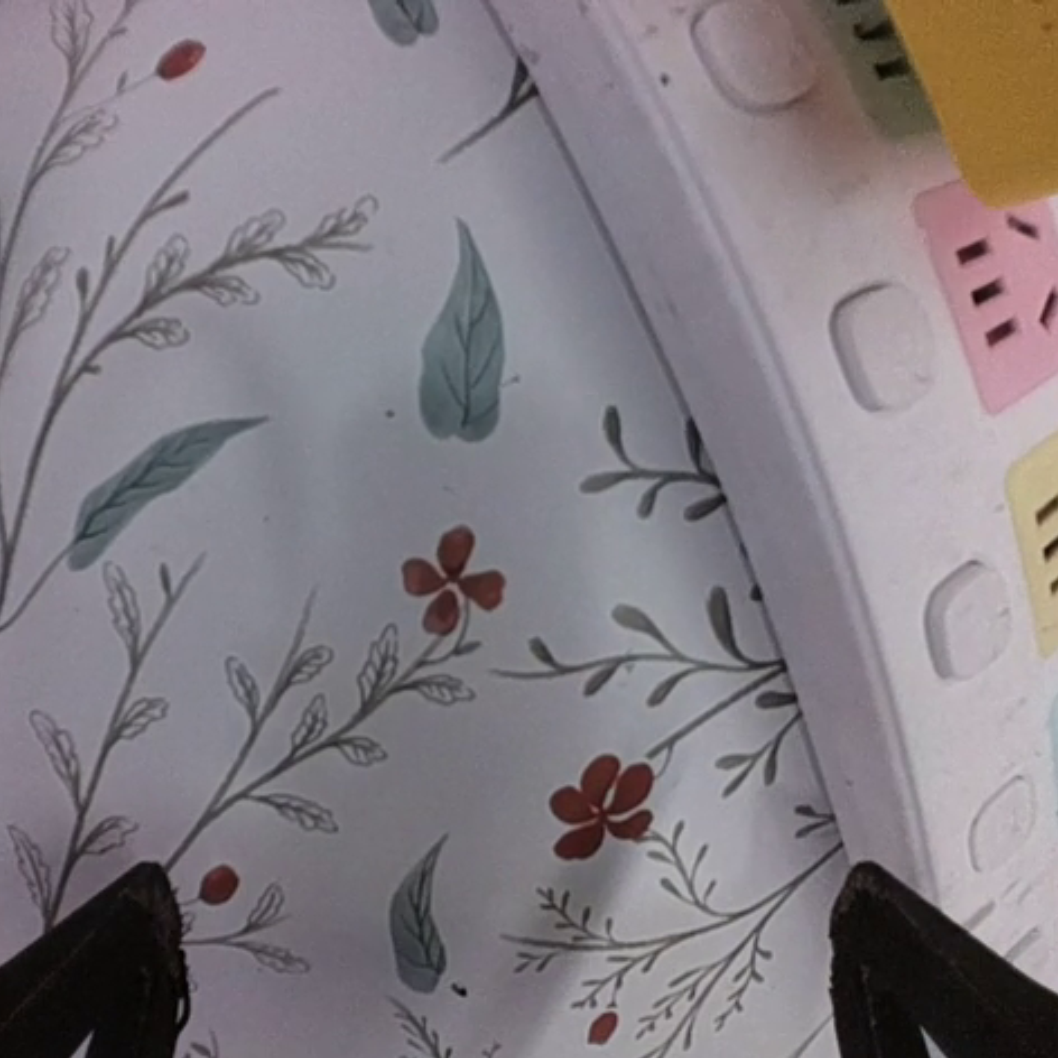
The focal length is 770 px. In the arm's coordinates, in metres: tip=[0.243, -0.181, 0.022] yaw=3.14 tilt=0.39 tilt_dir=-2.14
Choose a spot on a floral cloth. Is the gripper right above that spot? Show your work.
Floral cloth: at (265, 536)
Spot straight below the gripper: (474, 839)
Error right in the picture ≈ -0.029 m
Error up in the picture ≈ 0.049 m
Picture right, in the arm's axes = (cos(yaw), sin(yaw)) = (cos(3.14), sin(3.14)) = (-1.000, 0.002)
Picture up, in the arm's axes = (-sin(yaw), cos(yaw)) = (-0.002, -1.000)
Move = error right × picture right + error up × picture up = -0.029 × (-1.000, 0.002) + 0.049 × (-0.002, -1.000) = (0.029, -0.049) m
New position = tip + move = (0.243, -0.181) + (0.029, -0.049) = (0.272, -0.230) m
Distance to move = √(0.029² + (-0.049)²) = 0.057 m
Lined up (within 0.02 m)? 0.057 ≥ 0.02, so no
